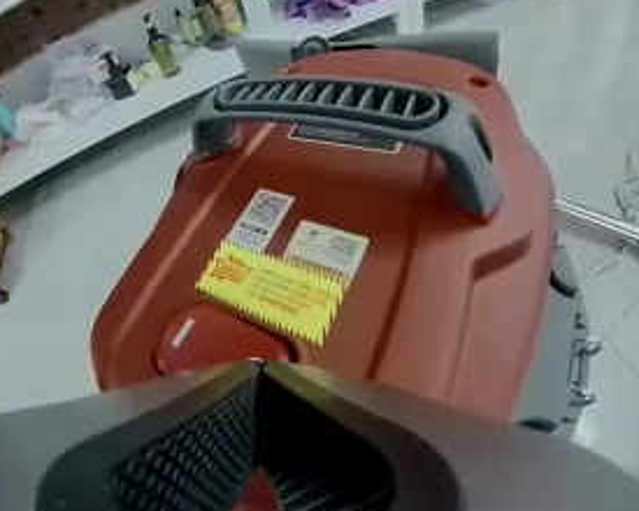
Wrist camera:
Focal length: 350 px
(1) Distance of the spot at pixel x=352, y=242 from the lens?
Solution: The depth of the spot at pixel x=352, y=242 is 14.0 centimetres.
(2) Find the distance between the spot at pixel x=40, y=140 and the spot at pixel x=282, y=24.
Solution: A straight line from the spot at pixel x=40, y=140 to the spot at pixel x=282, y=24 would be 79.9 centimetres long.
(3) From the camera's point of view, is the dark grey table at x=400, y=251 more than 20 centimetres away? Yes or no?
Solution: I don't see any dark grey table in this image.
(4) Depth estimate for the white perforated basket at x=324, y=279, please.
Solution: There isn't a white perforated basket in this view.
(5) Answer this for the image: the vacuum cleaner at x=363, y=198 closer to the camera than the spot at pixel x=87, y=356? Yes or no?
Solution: Yes
